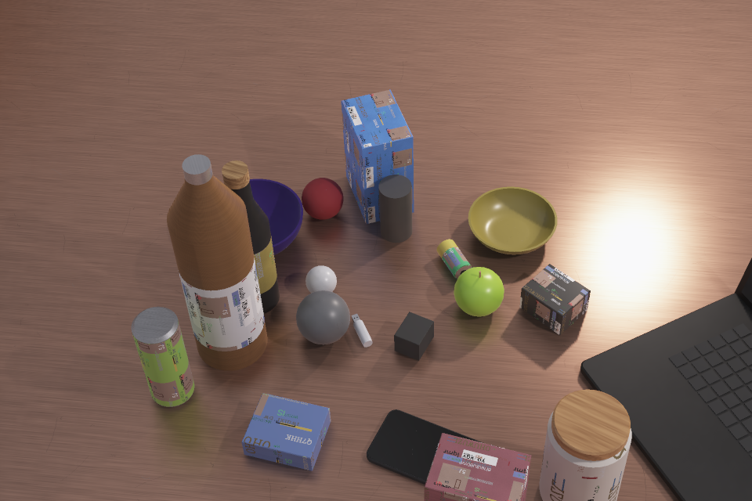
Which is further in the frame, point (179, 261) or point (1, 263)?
point (1, 263)

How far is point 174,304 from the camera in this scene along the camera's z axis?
59.71 inches

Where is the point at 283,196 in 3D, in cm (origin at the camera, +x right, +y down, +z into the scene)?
(-12.4, -7.3, 159.3)

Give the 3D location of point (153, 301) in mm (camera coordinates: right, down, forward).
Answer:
(-287, 66, 1520)

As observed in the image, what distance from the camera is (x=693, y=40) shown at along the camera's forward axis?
1.834 meters

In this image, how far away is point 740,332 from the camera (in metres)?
1.443

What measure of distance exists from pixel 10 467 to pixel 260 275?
14.45 inches

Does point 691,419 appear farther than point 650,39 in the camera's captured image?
No

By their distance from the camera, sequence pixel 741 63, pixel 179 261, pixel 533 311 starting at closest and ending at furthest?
1. pixel 179 261
2. pixel 533 311
3. pixel 741 63

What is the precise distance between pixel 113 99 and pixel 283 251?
416 millimetres

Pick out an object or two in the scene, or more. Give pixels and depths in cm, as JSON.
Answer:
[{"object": "block", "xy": [413, 336], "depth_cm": 143.0}, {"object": "bowl", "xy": [512, 220], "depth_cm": 158.9}]

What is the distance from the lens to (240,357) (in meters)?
1.428

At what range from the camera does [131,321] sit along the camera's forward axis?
1.500 metres

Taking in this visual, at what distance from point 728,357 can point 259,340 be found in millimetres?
567

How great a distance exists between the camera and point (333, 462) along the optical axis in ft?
4.444

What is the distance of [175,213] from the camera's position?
1.275 m

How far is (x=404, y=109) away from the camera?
5.739 ft

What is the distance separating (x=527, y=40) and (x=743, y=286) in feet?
1.888
